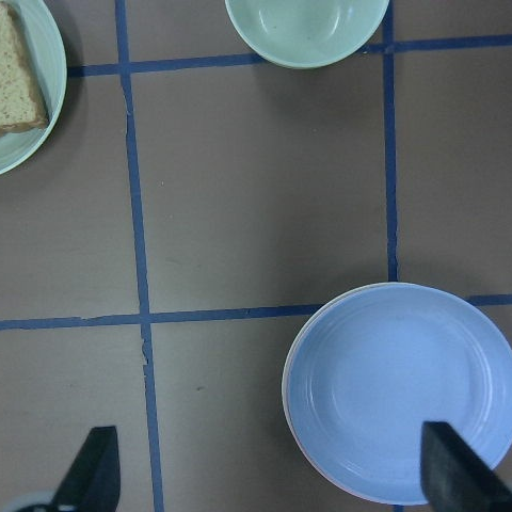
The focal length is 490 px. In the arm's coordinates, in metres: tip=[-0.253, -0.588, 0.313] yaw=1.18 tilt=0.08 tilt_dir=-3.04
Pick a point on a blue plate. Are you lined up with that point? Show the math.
Blue plate: pixel (394, 356)
Spot straight below the gripper: (255, 301)
Gap right in the image ~ 0.131 m
Gap up in the image ~ -0.055 m
Image right, in the arm's axes = (cos(yaw), sin(yaw)) = (cos(1.18), sin(1.18)) = (0.381, 0.925)
Image up, in the arm's axes = (-sin(yaw), cos(yaw)) = (-0.925, 0.381)
Move = gap right * image right + gap up * image up = 0.131 * (0.381, 0.925) + (-0.055) * (-0.925, 0.381) = (0.101, 0.100) m
Target = tip + move = (-0.253, -0.588) + (0.101, 0.100) = (-0.152, -0.488) m
Distance to move = sqrt(0.101**2 + 0.100**2) = 0.142 m
Lined up (within 0.02 m)? 0.142 >= 0.02, so no
